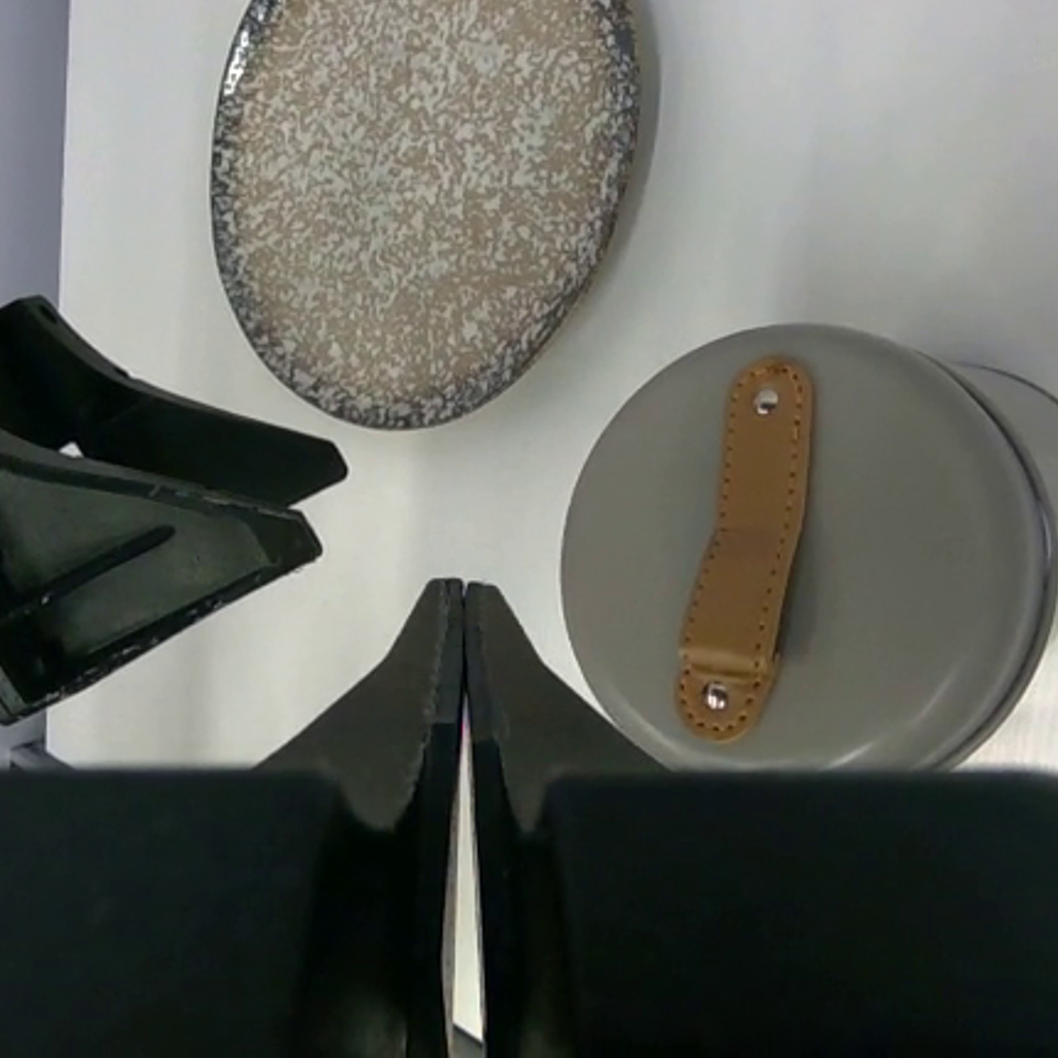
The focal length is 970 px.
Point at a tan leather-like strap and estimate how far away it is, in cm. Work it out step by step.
Pixel: (749, 540)
Edges: (711, 742), (782, 360)
Apparent size = √((782 - 711)² + (742 - 360)²) = 389 px
Actual size ≈ 8.3 cm
Depth = focal length · actual size / apparent size = 970 · 8.3 / 389 = 20.7 cm
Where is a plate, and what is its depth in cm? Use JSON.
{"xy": [429, 136], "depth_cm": 46.4}
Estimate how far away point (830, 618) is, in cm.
19.8
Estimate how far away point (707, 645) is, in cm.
20.5
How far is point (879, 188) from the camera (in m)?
0.345
